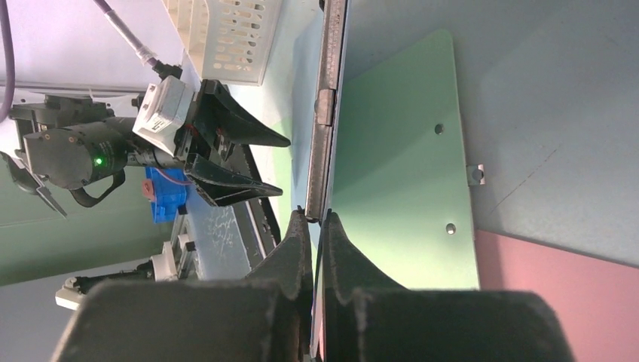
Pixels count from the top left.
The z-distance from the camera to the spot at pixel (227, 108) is fourteen inches.
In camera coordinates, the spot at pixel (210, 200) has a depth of fifteen inches.
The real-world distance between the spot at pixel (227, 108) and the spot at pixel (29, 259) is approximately eighty inches.
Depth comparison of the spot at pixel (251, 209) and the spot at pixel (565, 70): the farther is the spot at pixel (251, 209).
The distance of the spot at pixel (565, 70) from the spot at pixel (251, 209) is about nineteen inches.
